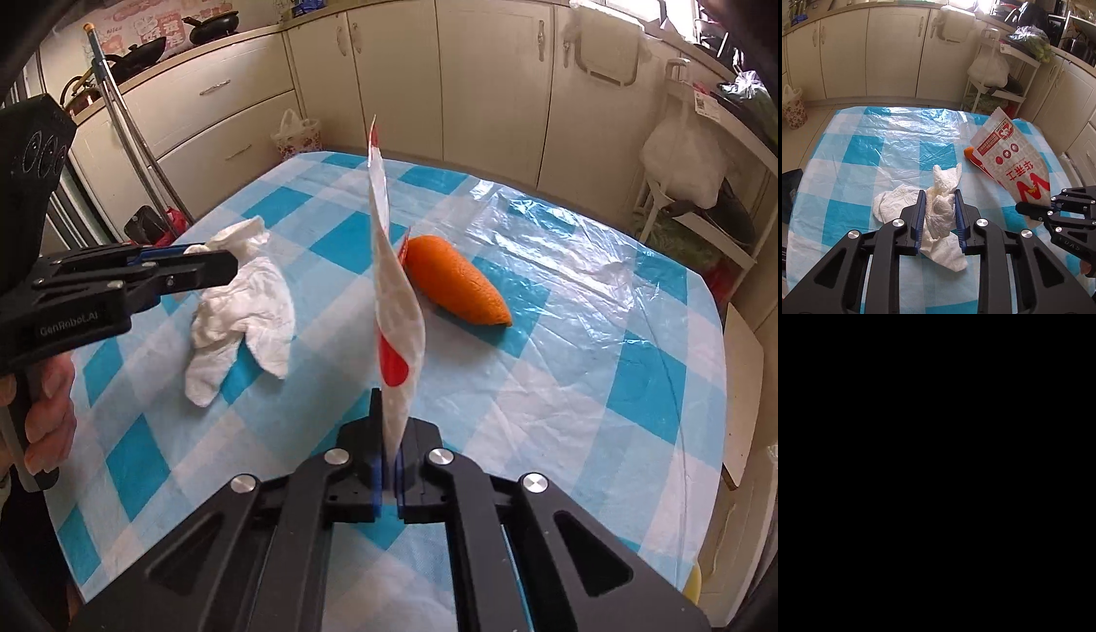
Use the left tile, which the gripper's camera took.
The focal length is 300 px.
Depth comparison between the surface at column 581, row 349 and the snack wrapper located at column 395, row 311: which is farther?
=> Probably the surface at column 581, row 349.
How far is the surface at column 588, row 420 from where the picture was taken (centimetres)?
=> The camera is 12.1 centimetres from the surface at column 588, row 420.
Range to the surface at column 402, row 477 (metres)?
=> Close to 0.075 metres.
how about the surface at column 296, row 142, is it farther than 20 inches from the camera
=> yep
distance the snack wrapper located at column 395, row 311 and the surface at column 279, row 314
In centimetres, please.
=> ~11.6 centimetres
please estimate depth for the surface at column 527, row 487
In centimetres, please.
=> It's about 6.4 centimetres away.
